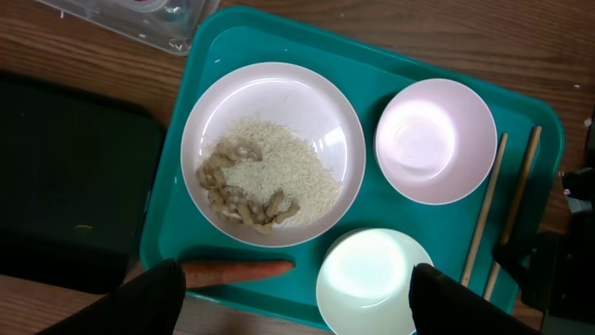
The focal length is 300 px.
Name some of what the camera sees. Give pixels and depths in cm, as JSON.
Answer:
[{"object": "carrot", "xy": [236, 271], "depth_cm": 30.9}]

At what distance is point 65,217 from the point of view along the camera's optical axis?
0.316 m

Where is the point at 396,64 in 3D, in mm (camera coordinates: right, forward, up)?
(103, 317, 109)

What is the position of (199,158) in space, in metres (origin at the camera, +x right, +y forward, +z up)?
(-0.102, 0.310, 0.010)

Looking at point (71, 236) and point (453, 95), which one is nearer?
point (453, 95)

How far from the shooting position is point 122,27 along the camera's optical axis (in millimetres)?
308

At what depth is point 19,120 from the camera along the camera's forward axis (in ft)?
1.007

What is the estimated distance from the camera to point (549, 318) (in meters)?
0.344

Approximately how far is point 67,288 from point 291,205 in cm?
25.0

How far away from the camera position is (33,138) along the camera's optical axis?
12.17 inches

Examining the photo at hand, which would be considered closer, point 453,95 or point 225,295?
point 453,95

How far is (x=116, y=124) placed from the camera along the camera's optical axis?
1.025 ft

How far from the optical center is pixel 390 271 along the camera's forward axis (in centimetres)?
33.2

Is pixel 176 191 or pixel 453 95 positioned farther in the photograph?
pixel 176 191

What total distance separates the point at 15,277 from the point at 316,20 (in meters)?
0.424

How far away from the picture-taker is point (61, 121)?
0.310 metres

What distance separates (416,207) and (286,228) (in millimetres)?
145

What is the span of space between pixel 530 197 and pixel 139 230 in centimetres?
43.2
